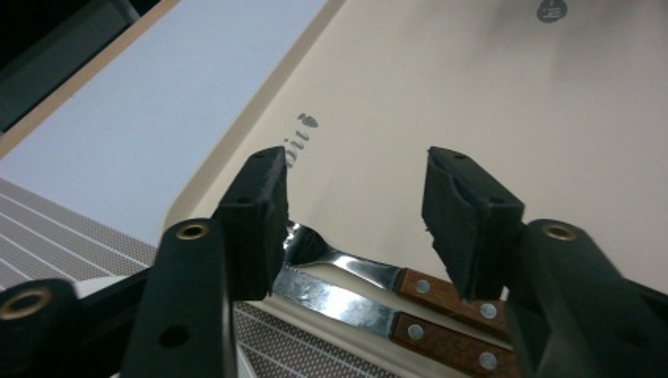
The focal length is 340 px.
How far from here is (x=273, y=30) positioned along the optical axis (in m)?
0.339

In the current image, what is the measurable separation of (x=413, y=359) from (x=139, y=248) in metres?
0.180

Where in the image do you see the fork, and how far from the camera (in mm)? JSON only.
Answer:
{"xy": [334, 259], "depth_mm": 174}

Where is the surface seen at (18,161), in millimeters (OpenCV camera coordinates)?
(-299, -26, 321)

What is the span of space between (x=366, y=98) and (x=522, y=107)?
99 mm

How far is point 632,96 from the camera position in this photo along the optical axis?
18.6 cm

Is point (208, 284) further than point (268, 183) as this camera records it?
No

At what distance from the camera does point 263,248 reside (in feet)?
0.269

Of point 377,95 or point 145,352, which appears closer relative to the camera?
point 145,352

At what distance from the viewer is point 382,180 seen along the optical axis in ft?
0.649

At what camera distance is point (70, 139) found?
12.59 inches

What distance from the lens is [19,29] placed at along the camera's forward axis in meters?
1.298

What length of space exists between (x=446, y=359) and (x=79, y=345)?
11.9cm

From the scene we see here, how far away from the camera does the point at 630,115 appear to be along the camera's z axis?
180mm

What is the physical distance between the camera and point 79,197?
0.265 m

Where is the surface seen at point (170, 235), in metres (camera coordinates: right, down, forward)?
(-0.036, 0.010, 0.076)

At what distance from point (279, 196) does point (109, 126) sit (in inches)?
11.71

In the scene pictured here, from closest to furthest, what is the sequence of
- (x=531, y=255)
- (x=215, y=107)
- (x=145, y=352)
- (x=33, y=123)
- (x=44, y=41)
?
(x=145, y=352), (x=531, y=255), (x=215, y=107), (x=33, y=123), (x=44, y=41)
